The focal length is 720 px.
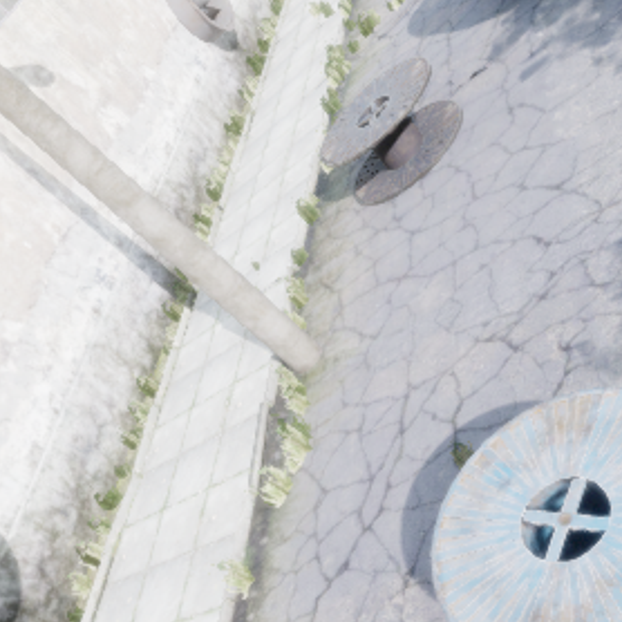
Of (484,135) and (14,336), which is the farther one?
(14,336)

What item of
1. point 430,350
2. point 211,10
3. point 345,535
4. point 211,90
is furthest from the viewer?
point 211,10

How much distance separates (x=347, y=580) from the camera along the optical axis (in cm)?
674

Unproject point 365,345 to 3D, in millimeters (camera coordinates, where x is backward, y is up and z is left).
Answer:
(-9287, -504, -716)

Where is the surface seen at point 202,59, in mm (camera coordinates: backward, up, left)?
(-21029, 6514, 2893)

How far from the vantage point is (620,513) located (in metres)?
4.30

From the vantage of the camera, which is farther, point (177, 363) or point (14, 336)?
point (177, 363)

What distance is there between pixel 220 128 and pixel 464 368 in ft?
46.1

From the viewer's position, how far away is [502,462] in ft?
17.2

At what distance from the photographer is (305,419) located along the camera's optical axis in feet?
30.0

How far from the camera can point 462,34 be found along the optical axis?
13577 millimetres

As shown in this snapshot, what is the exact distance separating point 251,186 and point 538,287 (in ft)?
32.9

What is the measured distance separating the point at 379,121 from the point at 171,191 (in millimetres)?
7178

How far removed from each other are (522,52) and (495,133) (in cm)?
177

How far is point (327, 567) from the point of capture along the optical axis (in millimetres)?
7060

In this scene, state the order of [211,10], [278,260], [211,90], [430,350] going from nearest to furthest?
1. [430,350]
2. [278,260]
3. [211,90]
4. [211,10]

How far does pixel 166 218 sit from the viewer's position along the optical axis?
876 cm

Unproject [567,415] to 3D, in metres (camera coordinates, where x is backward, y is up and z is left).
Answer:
(-5.11, -0.77, -1.86)

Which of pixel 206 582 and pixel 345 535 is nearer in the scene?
pixel 345 535

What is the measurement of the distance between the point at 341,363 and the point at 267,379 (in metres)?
1.35

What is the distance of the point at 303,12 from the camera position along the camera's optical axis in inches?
926

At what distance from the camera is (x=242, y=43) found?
23.4 meters

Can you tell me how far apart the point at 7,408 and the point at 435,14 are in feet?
35.6
